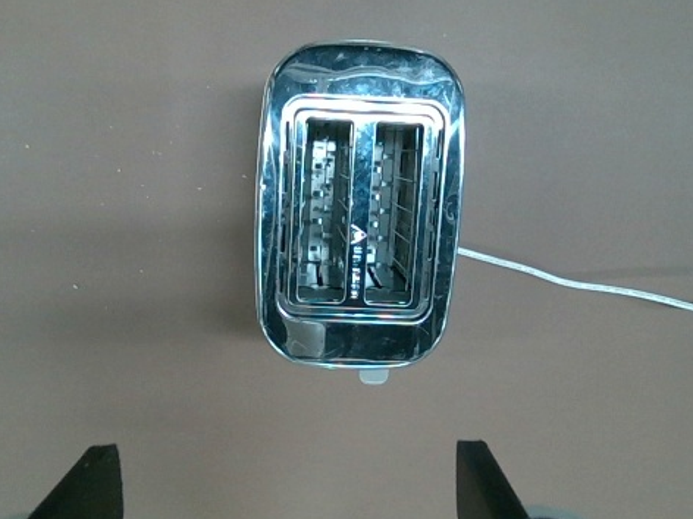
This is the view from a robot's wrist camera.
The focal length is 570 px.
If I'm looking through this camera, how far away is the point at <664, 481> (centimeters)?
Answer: 69.4 cm
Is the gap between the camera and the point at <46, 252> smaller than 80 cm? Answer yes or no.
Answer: Yes
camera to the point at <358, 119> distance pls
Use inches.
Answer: 16.3 in
